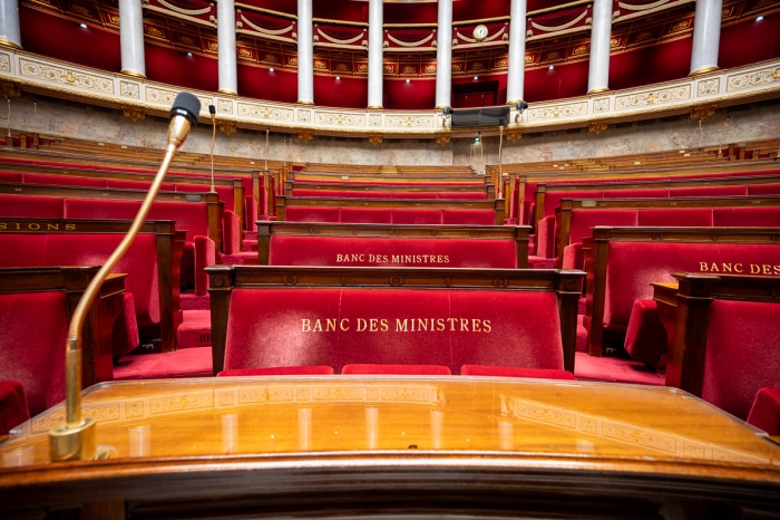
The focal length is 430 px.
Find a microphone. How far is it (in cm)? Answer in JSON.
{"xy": [76, 424], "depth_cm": 46.8}
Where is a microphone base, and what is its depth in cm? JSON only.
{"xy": [74, 441], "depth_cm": 45.9}
